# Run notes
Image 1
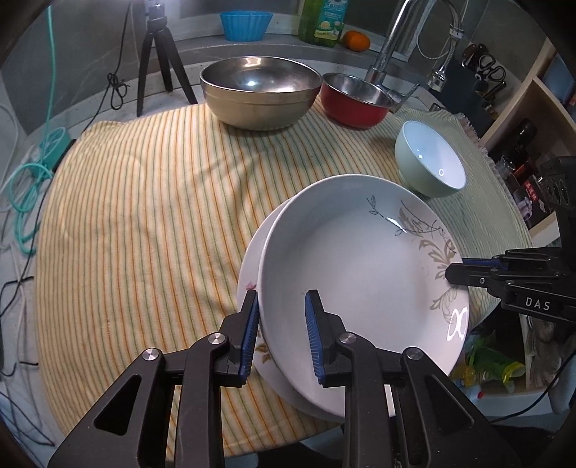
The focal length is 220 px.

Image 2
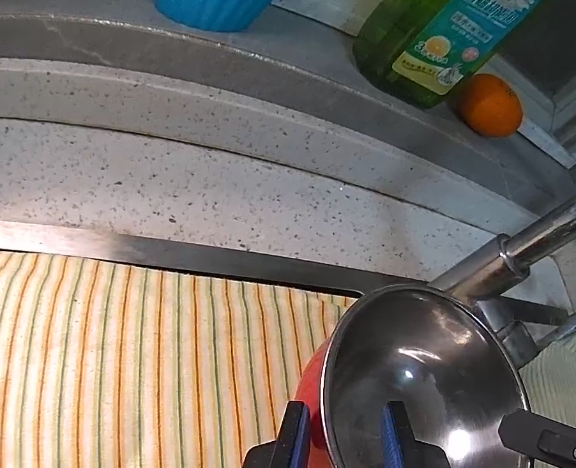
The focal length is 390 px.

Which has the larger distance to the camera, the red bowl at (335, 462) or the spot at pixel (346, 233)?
The spot at pixel (346, 233)
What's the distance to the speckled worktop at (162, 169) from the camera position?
Approx. 27.1 cm
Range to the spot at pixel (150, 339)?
Approx. 17.0 cm
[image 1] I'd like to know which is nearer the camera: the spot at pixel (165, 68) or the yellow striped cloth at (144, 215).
The yellow striped cloth at (144, 215)
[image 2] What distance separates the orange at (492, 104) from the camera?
Approx. 32.4 cm
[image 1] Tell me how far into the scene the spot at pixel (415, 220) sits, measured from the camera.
Approx. 17.0 cm
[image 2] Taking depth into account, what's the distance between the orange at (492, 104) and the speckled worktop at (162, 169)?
Approx. 29.2 cm
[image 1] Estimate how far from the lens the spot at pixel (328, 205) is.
Approx. 15.8 cm
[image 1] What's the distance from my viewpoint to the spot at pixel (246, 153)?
Approx. 22.2 cm
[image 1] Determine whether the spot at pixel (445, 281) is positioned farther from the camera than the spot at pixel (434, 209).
No
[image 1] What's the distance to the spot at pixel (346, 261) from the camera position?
Approx. 16.3 cm
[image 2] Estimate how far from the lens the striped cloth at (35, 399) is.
Approx. 13.1 cm
